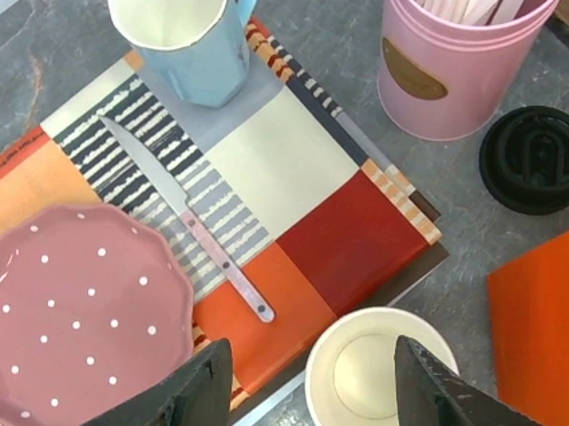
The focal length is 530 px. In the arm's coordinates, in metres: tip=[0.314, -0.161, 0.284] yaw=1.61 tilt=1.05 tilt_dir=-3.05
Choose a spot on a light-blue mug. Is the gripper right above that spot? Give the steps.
Light-blue mug: pixel (184, 20)
Where the gripper would land: (350, 362)
Gap right in the picture ≈ -0.113 m
Gap up in the picture ≈ 0.242 m
Picture right, in the arm's axes = (cos(yaw), sin(yaw)) = (cos(1.61), sin(1.61)) = (-0.039, 0.999)
Picture up, in the arm's axes = (-sin(yaw), cos(yaw)) = (-0.999, -0.039)
Move = gap right × picture right + gap up × picture up = -0.113 × (-0.039, 0.999) + 0.242 × (-0.999, -0.039) = (-0.237, -0.122) m
Goal = tip + move = (0.314, -0.161) + (-0.237, -0.122) = (0.077, -0.283) m
Distance to move = √((-0.237)² + (-0.122)²) = 0.267 m
Lined up (within 0.02 m)? 0.267 ≥ 0.02, so no
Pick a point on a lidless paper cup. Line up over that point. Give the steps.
Lidless paper cup: pixel (371, 382)
Where the gripper would land: (350, 362)
Gap right in the picture ≈ 0.015 m
Gap up in the picture ≈ -0.015 m
Picture right, in the arm's axes = (cos(yaw), sin(yaw)) = (cos(1.61), sin(1.61)) = (-0.039, 0.999)
Picture up, in the arm's axes = (-sin(yaw), cos(yaw)) = (-0.999, -0.039)
Move = gap right × picture right + gap up × picture up = 0.015 × (-0.039, 0.999) + (-0.015) × (-0.999, -0.039) = (0.014, 0.016) m
Goal = tip + move = (0.314, -0.161) + (0.014, 0.016) = (0.328, -0.145) m
Distance to move = √(0.014² + 0.016²) = 0.021 m
Lined up before the move (within 0.02 m)? 0.021 ≥ 0.02, so no
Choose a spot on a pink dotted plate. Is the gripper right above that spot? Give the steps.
Pink dotted plate: pixel (76, 314)
Where the gripper would land: (350, 362)
Gap right in the picture ≈ -0.224 m
Gap up in the picture ≈ 0.041 m
Picture right, in the arm's axes = (cos(yaw), sin(yaw)) = (cos(1.61), sin(1.61)) = (-0.039, 0.999)
Picture up, in the arm's axes = (-sin(yaw), cos(yaw)) = (-0.999, -0.039)
Move = gap right × picture right + gap up × picture up = -0.224 × (-0.039, 0.999) + 0.041 × (-0.999, -0.039) = (-0.032, -0.225) m
Goal = tip + move = (0.314, -0.161) + (-0.032, -0.225) = (0.282, -0.386) m
Distance to move = √((-0.032)² + (-0.225)²) = 0.227 m
Lined up (within 0.02 m)? 0.227 ≥ 0.02, so no
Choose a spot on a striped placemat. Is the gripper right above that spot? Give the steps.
Striped placemat: pixel (272, 161)
Where the gripper would land: (350, 362)
Gap right in the picture ≈ -0.064 m
Gap up in the picture ≈ 0.167 m
Picture right, in the arm's axes = (cos(yaw), sin(yaw)) = (cos(1.61), sin(1.61)) = (-0.039, 0.999)
Picture up, in the arm's axes = (-sin(yaw), cos(yaw)) = (-0.999, -0.039)
Move = gap right × picture right + gap up × picture up = -0.064 × (-0.039, 0.999) + 0.167 × (-0.999, -0.039) = (-0.164, -0.070) m
Goal = tip + move = (0.314, -0.161) + (-0.164, -0.070) = (0.150, -0.231) m
Distance to move = √((-0.164)² + (-0.070)²) = 0.178 m
Lined up (within 0.02 m)? 0.178 ≥ 0.02, so no
